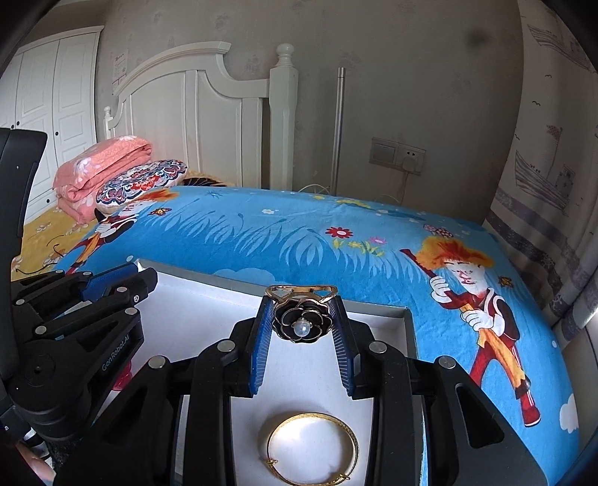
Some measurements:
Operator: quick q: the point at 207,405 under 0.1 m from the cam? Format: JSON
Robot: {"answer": true}
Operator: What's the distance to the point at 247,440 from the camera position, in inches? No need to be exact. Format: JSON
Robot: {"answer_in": 4}
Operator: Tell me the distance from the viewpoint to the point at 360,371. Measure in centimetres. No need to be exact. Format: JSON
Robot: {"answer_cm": 7}
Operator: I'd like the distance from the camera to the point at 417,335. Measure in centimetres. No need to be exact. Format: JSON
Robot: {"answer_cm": 20}
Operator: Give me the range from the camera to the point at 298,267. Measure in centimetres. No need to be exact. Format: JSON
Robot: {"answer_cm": 28}
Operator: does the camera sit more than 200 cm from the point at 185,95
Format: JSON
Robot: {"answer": false}
